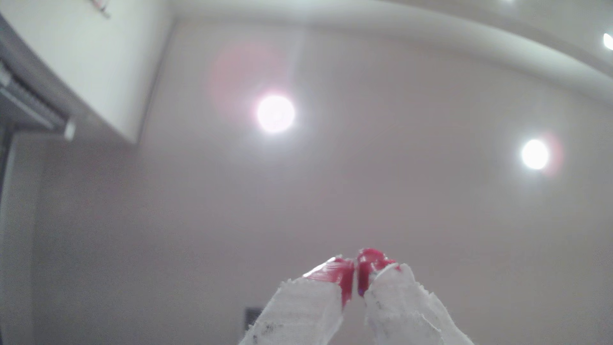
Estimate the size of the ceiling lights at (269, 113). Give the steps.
Actual size ~ 12.3 cm
Opposite edges: (255, 113), (295, 114)
Size in pixels = sqrt((295 - 255)**2 + (114 - 113)**2) = 40 px
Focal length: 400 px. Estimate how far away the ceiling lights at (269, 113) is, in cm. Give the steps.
Depth = focal length * actual size / size in pixels = 400 * 12.3 / 40 = 123.0 cm
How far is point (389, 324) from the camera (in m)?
0.081
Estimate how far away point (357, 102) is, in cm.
120.8
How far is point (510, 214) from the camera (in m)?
1.176
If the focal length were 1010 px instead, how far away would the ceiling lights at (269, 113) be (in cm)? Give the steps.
Depth = focal length * actual size / size in pixels = 1010 * 12.3 / 40 = 310.6 cm
